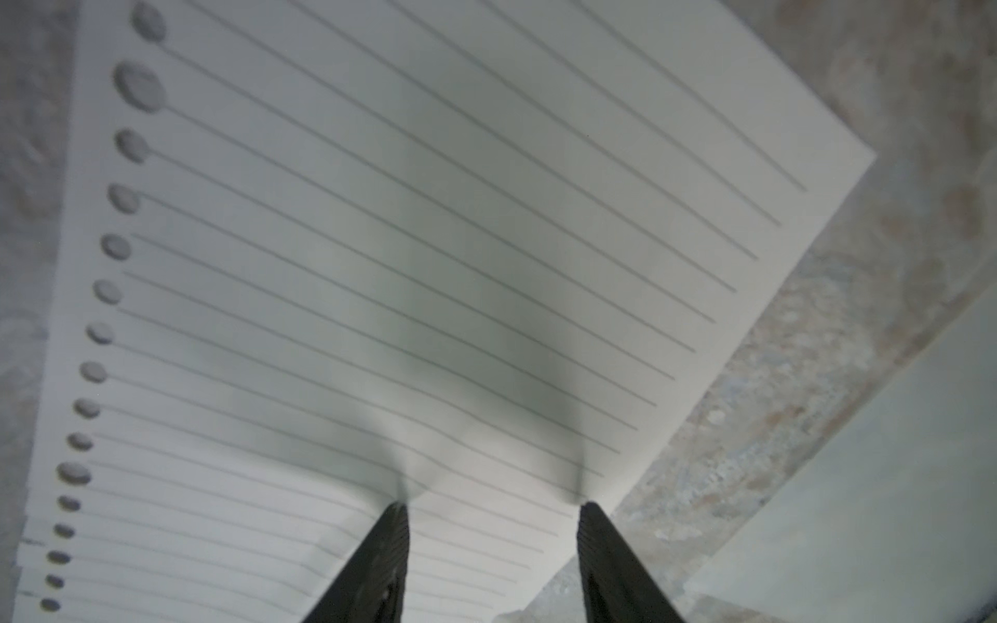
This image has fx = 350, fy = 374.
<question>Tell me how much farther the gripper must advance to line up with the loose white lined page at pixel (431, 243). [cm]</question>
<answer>1.3 cm</answer>
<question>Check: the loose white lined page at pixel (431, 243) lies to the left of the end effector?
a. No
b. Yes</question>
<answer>b</answer>
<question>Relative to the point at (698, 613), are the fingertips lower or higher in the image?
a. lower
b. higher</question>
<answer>b</answer>
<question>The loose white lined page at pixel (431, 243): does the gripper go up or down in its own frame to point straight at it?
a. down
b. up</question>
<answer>b</answer>
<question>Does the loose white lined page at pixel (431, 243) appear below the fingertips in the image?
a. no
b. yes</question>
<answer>a</answer>
